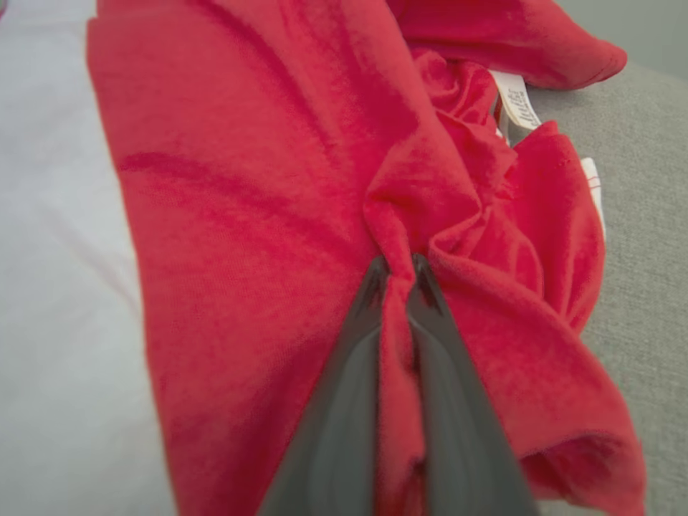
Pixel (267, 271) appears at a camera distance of 4.6 inches.
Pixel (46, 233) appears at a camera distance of 4.7 inches.
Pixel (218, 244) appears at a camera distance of 4.7 inches.
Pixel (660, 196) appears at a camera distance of 5.8 inches.
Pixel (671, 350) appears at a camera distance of 4.5 inches.
